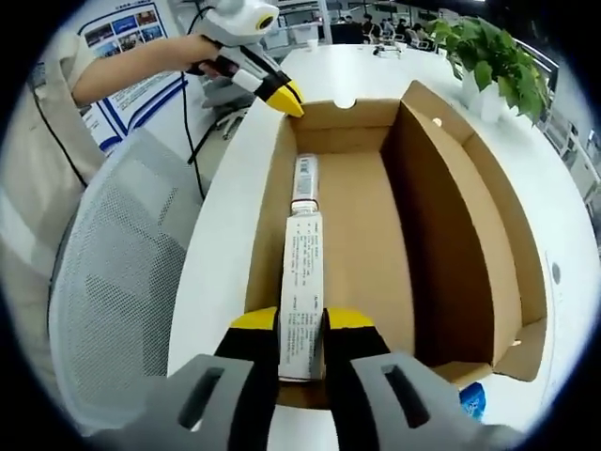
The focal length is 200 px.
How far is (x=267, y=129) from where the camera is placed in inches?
14.37

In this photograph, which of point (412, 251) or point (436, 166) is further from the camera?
point (412, 251)

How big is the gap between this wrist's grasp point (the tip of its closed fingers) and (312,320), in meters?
0.021

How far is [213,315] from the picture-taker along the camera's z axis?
18.8cm

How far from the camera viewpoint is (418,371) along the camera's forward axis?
0.144 feet

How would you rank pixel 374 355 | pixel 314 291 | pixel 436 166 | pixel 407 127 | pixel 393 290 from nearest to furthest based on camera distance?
pixel 374 355 < pixel 314 291 < pixel 436 166 < pixel 393 290 < pixel 407 127

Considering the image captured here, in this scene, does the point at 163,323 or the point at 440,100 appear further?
the point at 163,323

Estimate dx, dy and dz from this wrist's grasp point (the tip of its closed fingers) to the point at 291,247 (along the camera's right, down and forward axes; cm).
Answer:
(-1.8, -3.8, 0.9)

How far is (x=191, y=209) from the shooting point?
28.4 centimetres

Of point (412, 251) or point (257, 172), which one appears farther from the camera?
point (257, 172)

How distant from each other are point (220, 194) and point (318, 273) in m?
0.227

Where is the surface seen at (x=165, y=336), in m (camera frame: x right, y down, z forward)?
(-0.204, 0.173, 0.208)

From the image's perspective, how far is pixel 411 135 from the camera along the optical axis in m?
0.187

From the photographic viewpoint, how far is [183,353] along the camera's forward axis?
164mm

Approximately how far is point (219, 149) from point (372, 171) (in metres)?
1.873

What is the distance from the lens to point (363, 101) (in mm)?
207

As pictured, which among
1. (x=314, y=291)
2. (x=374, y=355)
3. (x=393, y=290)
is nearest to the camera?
(x=374, y=355)

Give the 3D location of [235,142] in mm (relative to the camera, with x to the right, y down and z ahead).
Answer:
(-133, -161, 362)

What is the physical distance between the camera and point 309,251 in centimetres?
13.3

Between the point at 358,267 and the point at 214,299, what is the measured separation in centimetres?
16.2

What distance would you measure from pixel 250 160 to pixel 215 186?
2.89 inches

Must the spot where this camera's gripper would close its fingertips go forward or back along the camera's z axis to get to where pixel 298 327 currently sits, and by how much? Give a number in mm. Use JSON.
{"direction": "back", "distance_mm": 21}

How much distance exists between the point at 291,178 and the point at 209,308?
0.589 ft

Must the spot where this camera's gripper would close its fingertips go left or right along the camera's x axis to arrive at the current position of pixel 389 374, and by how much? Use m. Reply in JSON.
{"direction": "right", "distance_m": 0.020}

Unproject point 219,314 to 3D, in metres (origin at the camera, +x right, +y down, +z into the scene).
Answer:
(-0.090, 0.102, 0.188)

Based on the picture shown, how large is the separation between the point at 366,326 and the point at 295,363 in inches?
1.88

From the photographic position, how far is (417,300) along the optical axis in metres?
0.158
